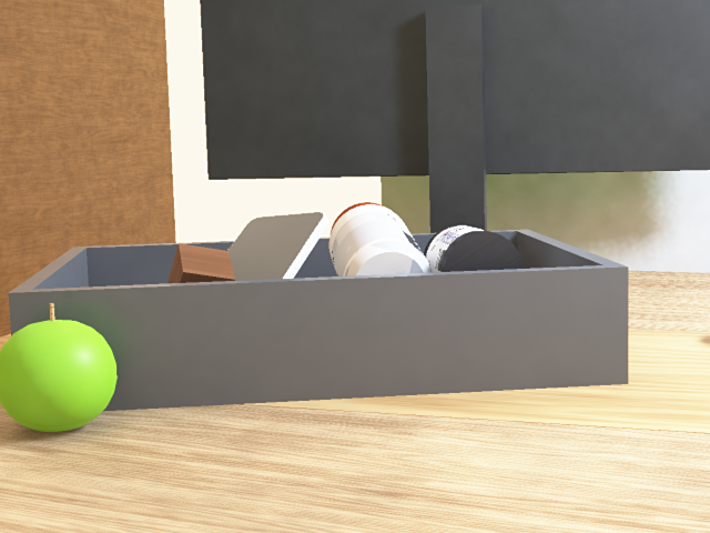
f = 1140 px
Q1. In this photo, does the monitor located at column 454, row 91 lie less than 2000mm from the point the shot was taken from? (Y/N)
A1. Y

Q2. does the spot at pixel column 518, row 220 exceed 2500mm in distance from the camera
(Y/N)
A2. N

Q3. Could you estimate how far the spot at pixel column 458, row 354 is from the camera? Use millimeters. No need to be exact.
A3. 714mm

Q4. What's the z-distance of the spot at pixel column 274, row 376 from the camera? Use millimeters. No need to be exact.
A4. 704mm

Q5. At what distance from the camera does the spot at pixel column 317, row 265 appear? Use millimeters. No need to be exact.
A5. 949mm

